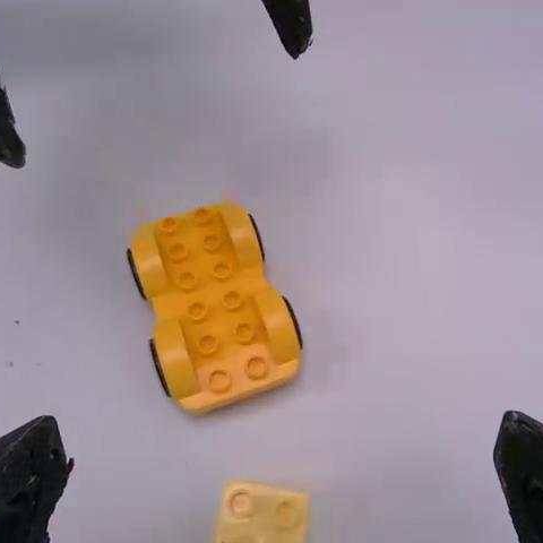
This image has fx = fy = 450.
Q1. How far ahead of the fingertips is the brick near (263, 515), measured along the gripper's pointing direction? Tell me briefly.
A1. Roughly 3.3 centimeters.

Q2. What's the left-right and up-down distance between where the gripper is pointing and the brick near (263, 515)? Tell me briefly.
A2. That's 0.6 centimeters to the left and 7.1 centimeters down.

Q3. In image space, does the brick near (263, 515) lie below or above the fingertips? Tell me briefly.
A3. In the frame, the brick near (263, 515) is below the fingertips.

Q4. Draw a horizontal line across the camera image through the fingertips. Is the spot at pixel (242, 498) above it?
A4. No.

